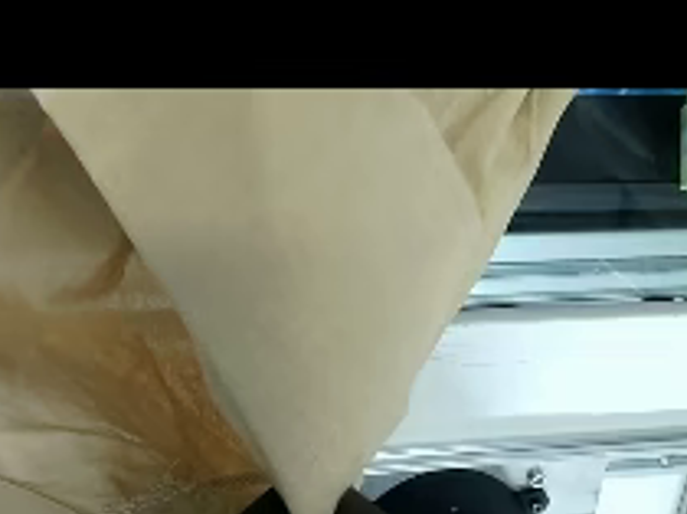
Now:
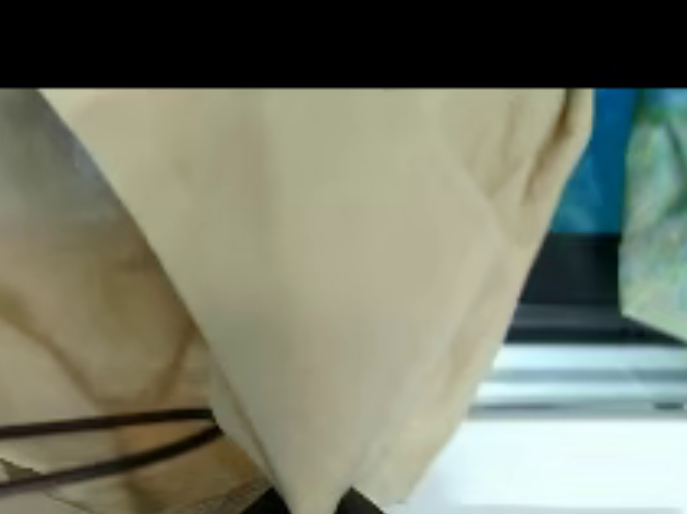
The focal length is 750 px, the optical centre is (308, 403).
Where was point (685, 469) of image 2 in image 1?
out of view
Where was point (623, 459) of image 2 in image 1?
[676, 356]
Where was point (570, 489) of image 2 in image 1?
[616, 393]
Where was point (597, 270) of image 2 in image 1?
[652, 131]
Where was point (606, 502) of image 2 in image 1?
[656, 405]
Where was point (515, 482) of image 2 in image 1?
[555, 389]
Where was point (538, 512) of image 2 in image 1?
[580, 421]
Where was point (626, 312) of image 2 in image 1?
out of view
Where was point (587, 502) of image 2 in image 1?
[634, 407]
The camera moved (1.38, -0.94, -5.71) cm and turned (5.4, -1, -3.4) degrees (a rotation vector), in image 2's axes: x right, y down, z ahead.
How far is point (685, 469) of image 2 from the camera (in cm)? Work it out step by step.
In image 1: out of view, so can't triangulate
Depth ≈ 47.5 cm
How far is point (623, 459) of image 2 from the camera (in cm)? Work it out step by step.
In image 1: (676, 356)
Lens distortion: small
Without the rotation = (676, 356) rotated by (-5.4, 1, 3.4) degrees = (692, 449)
Disparity in x = 692 − 623 = 69 px
Pixels from centre = 692 − 308 = 384 px
Depth = (focal length × move right − pixels from centre × move ahead) / disparity = (750 × 1.38 − 384 × (-5.71)) / 69 = (1035 − (-2192.64)) / 69 = 3227.64 / 69 = 46.8 cm
